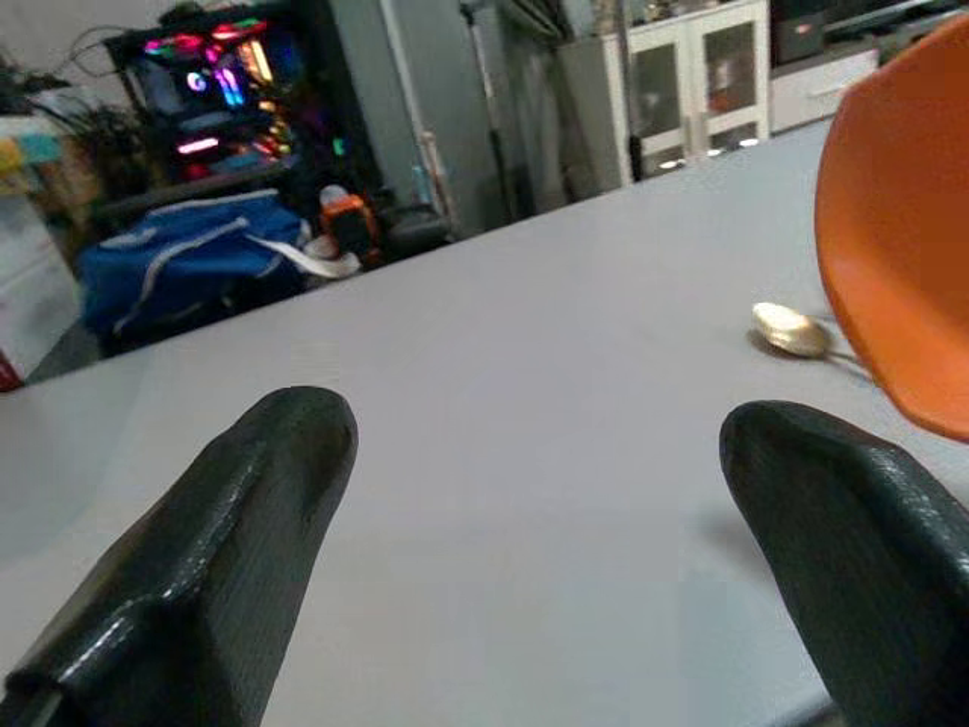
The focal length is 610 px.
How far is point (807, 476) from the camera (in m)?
0.08
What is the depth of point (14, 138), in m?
0.83
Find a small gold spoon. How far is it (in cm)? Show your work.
Location: (788, 327)
Opposite edges: (752, 314), (828, 349)
Apparent size = sqrt((828 - 752)^2 + (349 - 314)^2) = 84 px
Actual size ≈ 5.5 cm
Depth = focal length * actual size / apparent size = 610 * 5.5 / 84 = 39.9 cm
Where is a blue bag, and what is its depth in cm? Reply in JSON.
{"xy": [199, 265], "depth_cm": 81.3}
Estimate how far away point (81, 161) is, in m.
1.13
